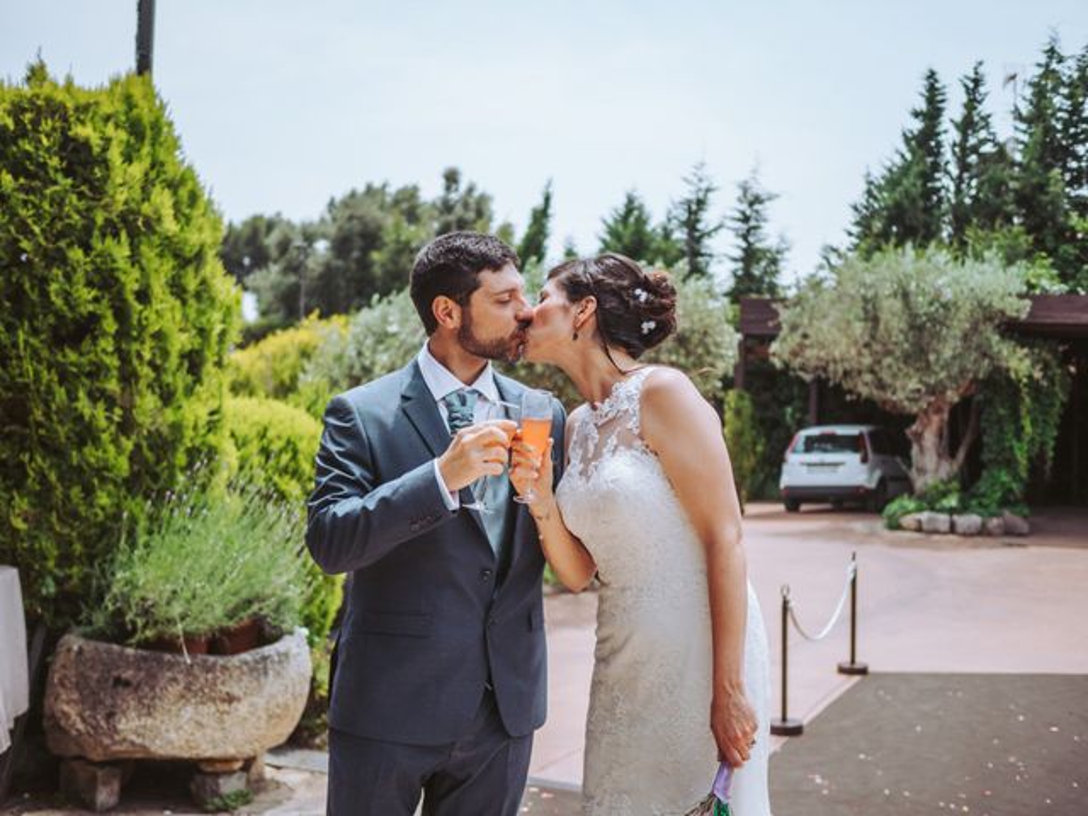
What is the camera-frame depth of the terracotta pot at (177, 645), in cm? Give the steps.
Opposite edges: (138, 645), (208, 645)
Physical size parallel to the image plane ~ 31.4 cm
Apparent size = 208 - 138 = 70 px
Focal length ~ 1070 px
Distance = focal length * physical size / apparent size = 1070 * 31.4 / 70 = 480.0 cm
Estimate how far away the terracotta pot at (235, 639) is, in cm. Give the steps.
Opposite edges: (209, 649), (261, 629)
Physical size parallel to the image plane ~ 25.6 cm
Apparent size = sqrt((261 - 209)**2 + (649 - 629)**2) = 56 px
Distance = focal length * physical size / apparent size = 1070 * 25.6 / 56 = 489.1 cm
